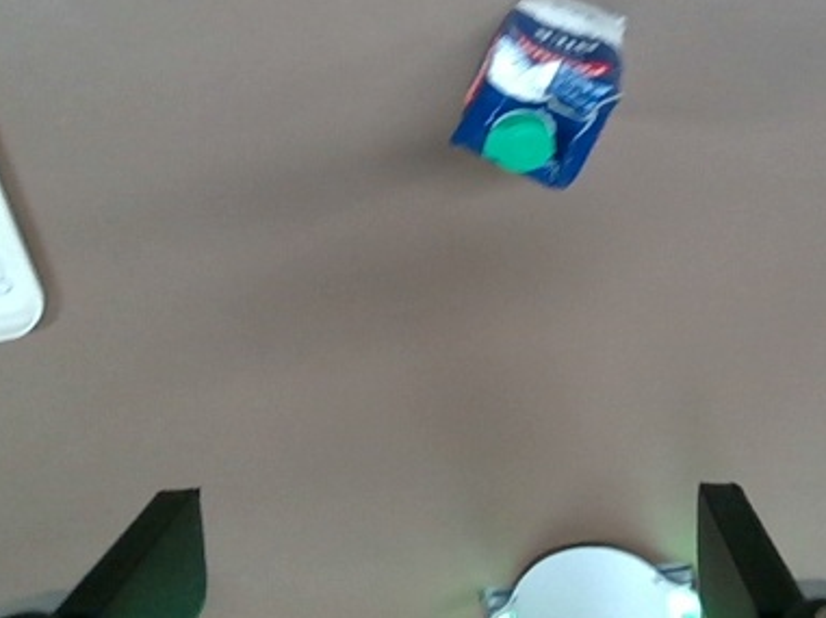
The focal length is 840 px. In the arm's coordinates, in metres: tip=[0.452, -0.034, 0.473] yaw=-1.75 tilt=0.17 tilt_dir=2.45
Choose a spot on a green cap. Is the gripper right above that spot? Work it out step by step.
Green cap: pixel (523, 142)
Where the gripper would land: (525, 164)
Offset right in the picture ≈ 0.000 m
Offset up in the picture ≈ 0.012 m
Picture right, in the arm's axes = (cos(yaw), sin(yaw)) = (cos(-1.75), sin(-1.75)) = (-0.178, -0.984)
Picture up, in the arm's axes = (-sin(yaw), cos(yaw)) = (0.984, -0.178)
Move = offset right * picture right + offset up * picture up = 0.000 * (-0.178, -0.984) + 0.012 * (0.984, -0.178) = (0.012, -0.002) m
Goal = tip + move = (0.452, -0.034) + (0.012, -0.002) = (0.464, -0.036) m
Length of the move = sqrt(0.012^2 + (-0.002)^2) = 0.012 m
Lined up (within 0.02 m)? 0.012 < 0.02, so yes
